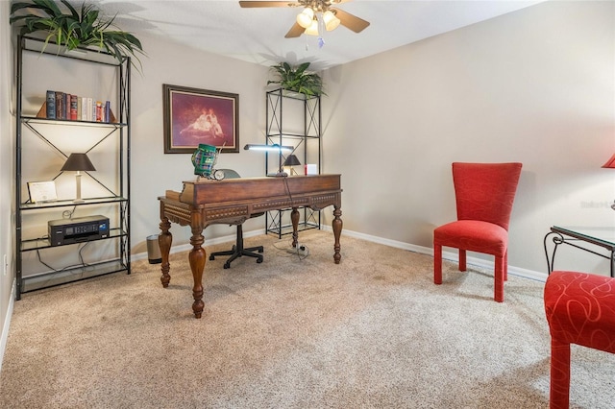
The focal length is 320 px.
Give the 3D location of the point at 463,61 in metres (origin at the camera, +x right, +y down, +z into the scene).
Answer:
(1.61, -1.47, 3.33)

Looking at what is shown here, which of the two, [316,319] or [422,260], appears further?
[422,260]

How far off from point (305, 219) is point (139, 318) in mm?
3158

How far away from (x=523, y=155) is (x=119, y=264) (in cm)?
411

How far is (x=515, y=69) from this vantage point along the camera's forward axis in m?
2.98

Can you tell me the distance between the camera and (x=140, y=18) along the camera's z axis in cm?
305

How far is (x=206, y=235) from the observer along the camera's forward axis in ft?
13.6

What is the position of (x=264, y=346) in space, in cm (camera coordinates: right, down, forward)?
(-25, 83, 189)

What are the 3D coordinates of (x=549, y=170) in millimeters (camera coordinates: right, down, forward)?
(2135, -301, 2846)

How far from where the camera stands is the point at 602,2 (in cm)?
253

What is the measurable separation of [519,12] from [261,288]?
133 inches

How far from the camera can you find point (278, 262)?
11.2 feet

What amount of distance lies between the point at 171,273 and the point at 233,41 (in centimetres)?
259

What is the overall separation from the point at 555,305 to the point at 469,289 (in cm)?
143

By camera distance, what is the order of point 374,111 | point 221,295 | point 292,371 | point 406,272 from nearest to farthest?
point 292,371 → point 221,295 → point 406,272 → point 374,111

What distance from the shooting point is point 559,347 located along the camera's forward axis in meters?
1.36

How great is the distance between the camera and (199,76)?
3898 mm

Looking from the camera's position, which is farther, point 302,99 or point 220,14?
point 302,99

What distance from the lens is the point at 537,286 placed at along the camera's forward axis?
9.14 feet

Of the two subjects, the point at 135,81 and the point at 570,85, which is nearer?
the point at 570,85

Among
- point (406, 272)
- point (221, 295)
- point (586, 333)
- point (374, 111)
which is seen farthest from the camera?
point (374, 111)

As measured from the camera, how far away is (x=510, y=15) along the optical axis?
2961 mm

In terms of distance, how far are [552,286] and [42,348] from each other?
273 cm
